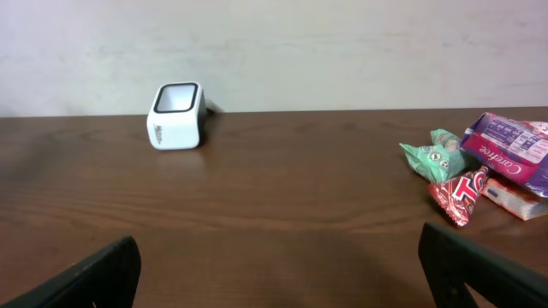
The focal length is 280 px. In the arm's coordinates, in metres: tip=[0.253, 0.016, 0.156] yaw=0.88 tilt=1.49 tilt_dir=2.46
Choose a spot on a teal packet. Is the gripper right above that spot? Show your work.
Teal packet: at (438, 156)
Going straight down, the gripper lands: below the picture
Error right in the picture ≈ 0.215 m
Error up in the picture ≈ 0.257 m
Picture right, in the arm's axes = (cos(yaw), sin(yaw)) = (cos(0.88), sin(0.88)) = (0.637, 0.771)
Picture up, in the arm's axes = (-sin(yaw), cos(yaw)) = (-0.771, 0.637)
Move = error right × picture right + error up × picture up = 0.215 × (0.637, 0.771) + 0.257 × (-0.771, 0.637) = (-0.061, 0.329) m
Target = tip + move = (0.253, 0.016) + (-0.061, 0.329) = (0.192, 0.345) m
Distance to move = √((-0.061)² + 0.329²) = 0.335 m
Lined up (within 0.02 m)? 0.335 ≥ 0.02, so no
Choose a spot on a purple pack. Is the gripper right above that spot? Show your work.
Purple pack: at (514, 152)
Going straight down, the gripper lands: below the picture
Error right in the picture ≈ 0.257 m
Error up in the picture ≈ 0.199 m
Picture right, in the arm's axes = (cos(yaw), sin(yaw)) = (cos(0.88), sin(0.88)) = (0.637, 0.771)
Picture up, in the arm's axes = (-sin(yaw), cos(yaw)) = (-0.771, 0.637)
Move = error right × picture right + error up × picture up = 0.257 × (0.637, 0.771) + 0.199 × (-0.771, 0.637) = (0.010, 0.325) m
Target = tip + move = (0.253, 0.016) + (0.010, 0.325) = (0.263, 0.341) m
Distance to move = √(0.010² + 0.325²) = 0.325 m
Lined up (within 0.02 m)? 0.325 ≥ 0.02, so no
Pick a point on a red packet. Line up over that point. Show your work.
Red packet: at (461, 196)
Going straight down, the gripper lands: below the picture
Error right in the picture ≈ 0.203 m
Error up in the picture ≈ 0.180 m
Picture right, in the arm's axes = (cos(yaw), sin(yaw)) = (cos(0.88), sin(0.88)) = (0.637, 0.771)
Picture up, in the arm's axes = (-sin(yaw), cos(yaw)) = (-0.771, 0.637)
Move = error right × picture right + error up × picture up = 0.203 × (0.637, 0.771) + 0.180 × (-0.771, 0.637) = (-0.009, 0.271) m
Target = tip + move = (0.253, 0.016) + (-0.009, 0.271) = (0.244, 0.287) m
Distance to move = √((-0.009)² + 0.271²) = 0.271 m
Lined up already (within 0.02 m)? 0.271 ≥ 0.02, so no
